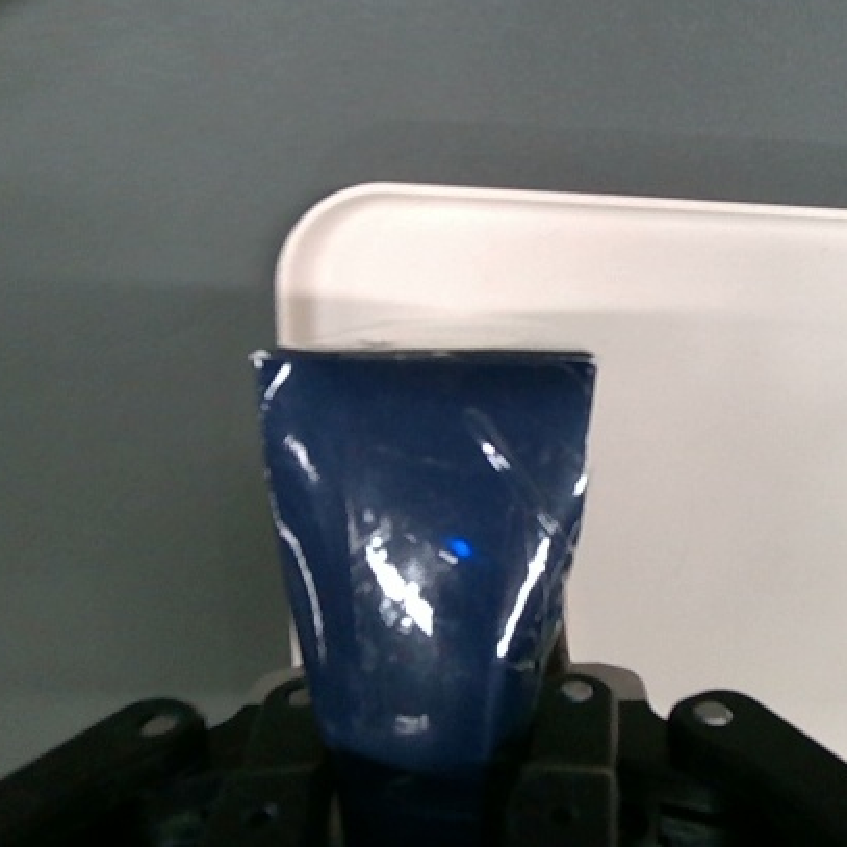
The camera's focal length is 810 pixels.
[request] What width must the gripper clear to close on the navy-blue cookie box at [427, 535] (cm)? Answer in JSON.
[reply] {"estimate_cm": 3.7}
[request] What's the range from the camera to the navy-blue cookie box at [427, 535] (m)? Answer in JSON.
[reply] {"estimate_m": 0.101}
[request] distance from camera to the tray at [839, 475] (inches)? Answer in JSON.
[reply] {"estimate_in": 10.5}
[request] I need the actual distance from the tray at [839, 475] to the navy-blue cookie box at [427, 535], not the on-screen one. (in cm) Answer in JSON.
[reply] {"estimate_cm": 20.6}
